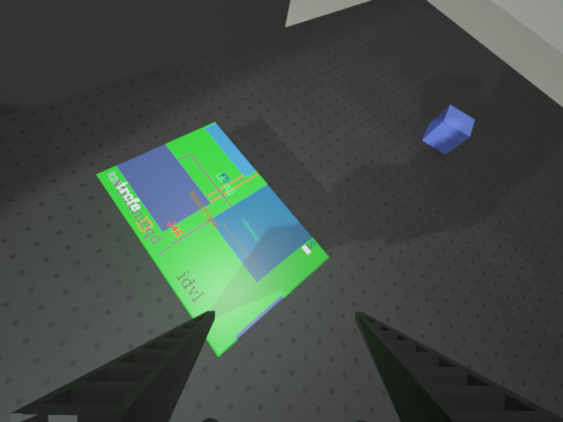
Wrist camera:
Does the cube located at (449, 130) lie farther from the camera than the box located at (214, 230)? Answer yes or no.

Yes

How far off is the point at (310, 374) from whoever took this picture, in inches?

Approx. 7.0 inches

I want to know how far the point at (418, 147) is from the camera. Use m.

Approx. 0.297 meters

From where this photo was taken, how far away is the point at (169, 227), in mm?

Approx. 156 millimeters

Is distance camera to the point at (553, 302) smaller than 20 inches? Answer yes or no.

Yes

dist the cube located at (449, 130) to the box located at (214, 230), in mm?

Approx. 286 millimeters

